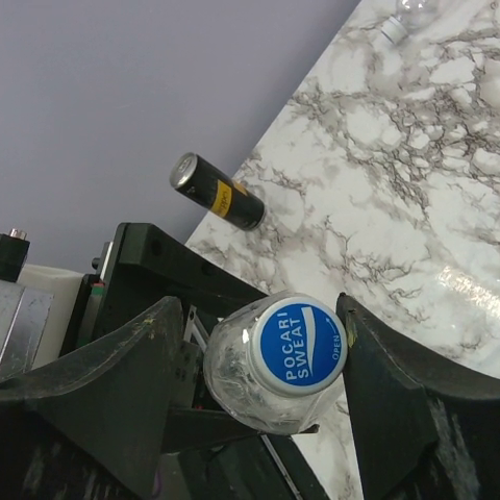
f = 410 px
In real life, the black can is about one hundred fifty millimetres long.
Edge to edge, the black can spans fifty-two millimetres.
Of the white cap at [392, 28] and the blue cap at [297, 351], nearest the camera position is the blue cap.
